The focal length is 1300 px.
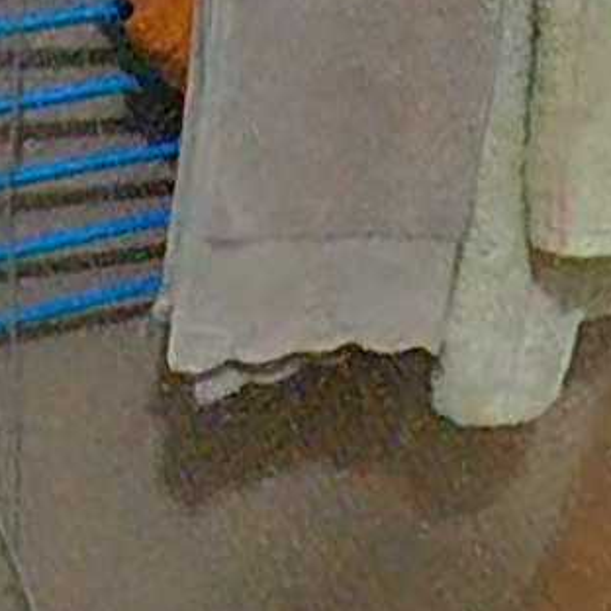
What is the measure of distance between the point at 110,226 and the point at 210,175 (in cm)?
15.0

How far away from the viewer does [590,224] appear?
0.70 m

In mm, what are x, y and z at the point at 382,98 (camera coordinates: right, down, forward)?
(38, -102, 641)

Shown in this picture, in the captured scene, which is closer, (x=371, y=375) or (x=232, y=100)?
(x=232, y=100)

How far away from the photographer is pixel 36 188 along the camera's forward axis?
27.37 inches

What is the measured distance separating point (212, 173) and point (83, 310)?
0.598ft

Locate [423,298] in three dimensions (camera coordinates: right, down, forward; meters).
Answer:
(0.062, -0.004, 0.696)

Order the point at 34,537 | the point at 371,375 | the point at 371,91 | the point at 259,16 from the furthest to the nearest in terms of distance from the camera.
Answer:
the point at 34,537 → the point at 371,375 → the point at 371,91 → the point at 259,16

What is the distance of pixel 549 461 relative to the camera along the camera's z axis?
0.94 m

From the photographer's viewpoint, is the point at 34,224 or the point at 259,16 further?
the point at 34,224

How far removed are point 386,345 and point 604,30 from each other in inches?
7.75

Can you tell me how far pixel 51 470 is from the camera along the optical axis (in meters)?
0.77

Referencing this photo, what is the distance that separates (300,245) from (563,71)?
163mm

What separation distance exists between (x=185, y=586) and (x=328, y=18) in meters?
0.43

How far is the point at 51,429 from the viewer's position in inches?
29.82

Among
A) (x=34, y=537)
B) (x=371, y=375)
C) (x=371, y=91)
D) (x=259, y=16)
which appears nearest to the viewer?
(x=259, y=16)

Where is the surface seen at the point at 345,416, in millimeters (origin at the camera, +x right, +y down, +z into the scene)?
(22, 61, 726)

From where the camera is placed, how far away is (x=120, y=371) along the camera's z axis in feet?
2.52

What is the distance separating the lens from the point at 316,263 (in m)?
0.66

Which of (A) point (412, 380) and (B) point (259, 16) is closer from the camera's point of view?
(B) point (259, 16)

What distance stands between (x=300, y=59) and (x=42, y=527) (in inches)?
13.61

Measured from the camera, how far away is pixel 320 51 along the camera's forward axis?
0.61 m

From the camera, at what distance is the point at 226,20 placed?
56.4 cm
